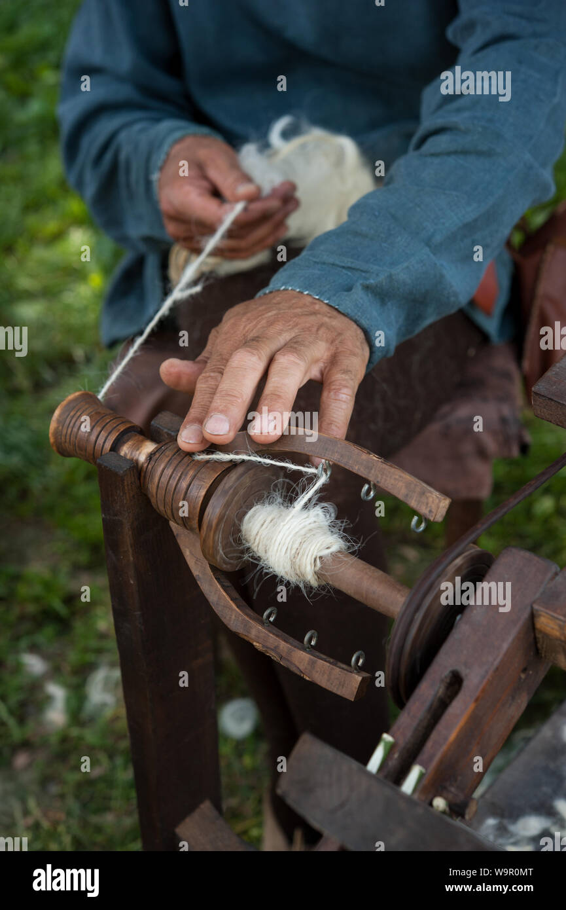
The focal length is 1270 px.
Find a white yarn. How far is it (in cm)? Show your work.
Pixel: (312, 177)
Opposite edges: (172, 279), (352, 139)
Span in the image = sqrt((352 - 172)**2 + (279 - 139)**2) = 228 px
True span ~ 17.0 cm
Distance from the camera = focal length * true span / span in the image = 1270 * 17.0 / 228 = 94.7 cm
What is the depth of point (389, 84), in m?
0.999
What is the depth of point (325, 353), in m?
0.685
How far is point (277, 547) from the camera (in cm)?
63.3
